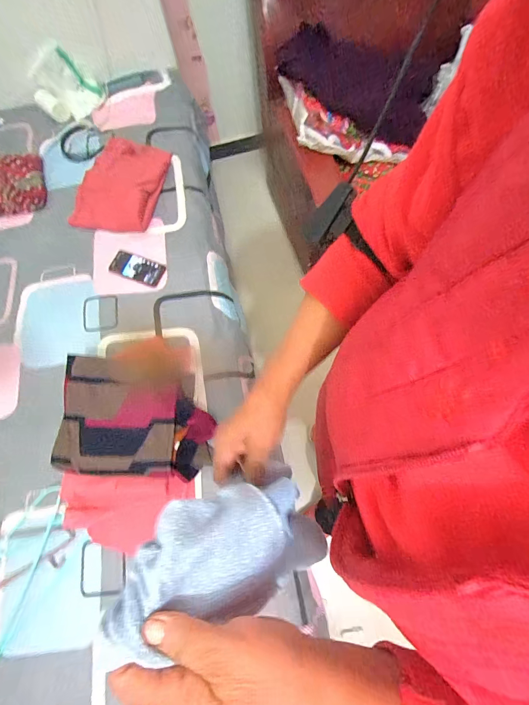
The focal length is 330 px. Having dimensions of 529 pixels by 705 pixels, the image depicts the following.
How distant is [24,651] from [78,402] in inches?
19.86

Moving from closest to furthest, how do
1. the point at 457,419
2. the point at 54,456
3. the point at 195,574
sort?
the point at 457,419 → the point at 195,574 → the point at 54,456

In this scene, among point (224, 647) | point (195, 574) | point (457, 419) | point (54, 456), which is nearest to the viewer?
point (457, 419)

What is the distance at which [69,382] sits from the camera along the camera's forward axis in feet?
2.401

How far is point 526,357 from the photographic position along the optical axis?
0.406 ft

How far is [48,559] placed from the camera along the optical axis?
720 mm

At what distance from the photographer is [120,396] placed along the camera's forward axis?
2.460ft

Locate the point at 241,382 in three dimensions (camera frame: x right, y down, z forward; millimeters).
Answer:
(-59, 79, 851)

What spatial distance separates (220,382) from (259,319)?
2.052ft

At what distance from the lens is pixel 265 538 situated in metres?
0.255

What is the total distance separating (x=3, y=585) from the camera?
27.89 inches

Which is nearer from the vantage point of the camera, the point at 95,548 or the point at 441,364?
the point at 441,364

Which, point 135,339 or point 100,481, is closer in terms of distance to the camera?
point 100,481

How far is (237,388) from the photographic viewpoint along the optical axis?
2.776 ft

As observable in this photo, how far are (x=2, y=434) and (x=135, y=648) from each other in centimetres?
83.7

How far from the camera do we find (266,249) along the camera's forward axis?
1.304 meters

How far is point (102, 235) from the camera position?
3.234 ft

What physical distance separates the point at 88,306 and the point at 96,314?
0.032m

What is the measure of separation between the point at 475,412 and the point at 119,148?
1344mm

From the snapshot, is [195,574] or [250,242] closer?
[195,574]

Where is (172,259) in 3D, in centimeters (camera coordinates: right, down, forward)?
(-27.7, -27.8, 97.9)

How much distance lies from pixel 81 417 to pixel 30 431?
0.728ft

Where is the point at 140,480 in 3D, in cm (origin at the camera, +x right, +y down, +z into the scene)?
(-27.6, 28.6, 72.6)
